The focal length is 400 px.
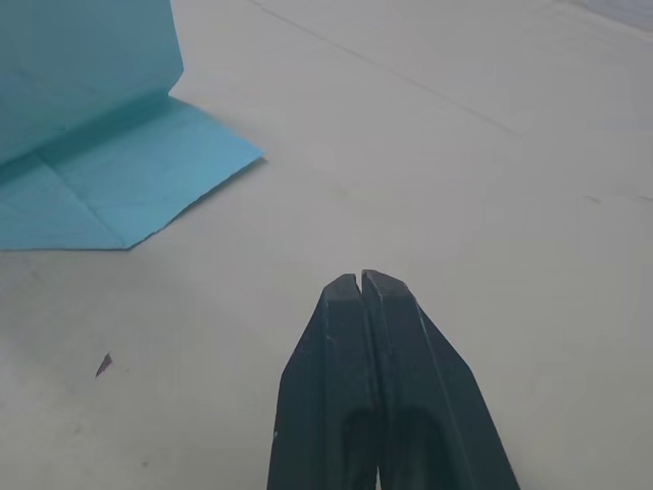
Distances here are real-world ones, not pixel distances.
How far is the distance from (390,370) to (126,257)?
0.392 feet

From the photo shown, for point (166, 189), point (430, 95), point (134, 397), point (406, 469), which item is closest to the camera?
point (406, 469)

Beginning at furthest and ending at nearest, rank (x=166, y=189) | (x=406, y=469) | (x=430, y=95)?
(x=430, y=95)
(x=166, y=189)
(x=406, y=469)

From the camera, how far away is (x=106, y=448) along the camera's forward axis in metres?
0.108

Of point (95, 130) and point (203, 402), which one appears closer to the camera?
point (203, 402)

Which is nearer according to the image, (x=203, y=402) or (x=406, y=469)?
(x=406, y=469)

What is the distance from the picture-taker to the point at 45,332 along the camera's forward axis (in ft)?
0.412

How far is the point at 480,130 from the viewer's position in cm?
22.8

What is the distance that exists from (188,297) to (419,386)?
0.101 metres

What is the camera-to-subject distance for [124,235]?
15.1 cm

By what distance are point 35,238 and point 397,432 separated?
0.489ft

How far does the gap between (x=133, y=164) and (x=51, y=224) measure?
0.041m

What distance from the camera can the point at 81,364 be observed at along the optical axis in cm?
12.1

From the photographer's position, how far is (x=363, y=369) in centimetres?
6.3

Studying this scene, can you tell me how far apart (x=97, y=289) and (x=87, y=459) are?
0.179ft

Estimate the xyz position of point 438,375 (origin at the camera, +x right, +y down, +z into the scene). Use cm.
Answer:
(1.8, 2.1, 6.3)

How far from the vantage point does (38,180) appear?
0.533 ft

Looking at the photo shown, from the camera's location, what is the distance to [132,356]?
0.125 meters

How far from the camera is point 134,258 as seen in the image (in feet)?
0.481

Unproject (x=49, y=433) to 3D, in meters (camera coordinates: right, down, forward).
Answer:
(-0.076, 0.052, 0.109)

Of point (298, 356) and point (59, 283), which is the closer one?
point (298, 356)

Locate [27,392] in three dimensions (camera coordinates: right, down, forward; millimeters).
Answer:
(-87, 43, 114)

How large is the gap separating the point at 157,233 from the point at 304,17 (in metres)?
0.225
